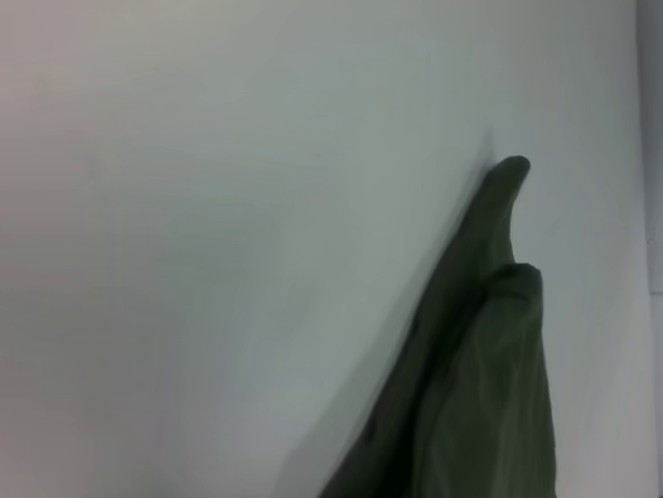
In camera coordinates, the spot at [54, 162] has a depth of 125 millimeters.
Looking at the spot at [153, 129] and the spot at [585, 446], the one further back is the spot at [585, 446].
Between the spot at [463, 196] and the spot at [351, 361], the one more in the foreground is the spot at [351, 361].
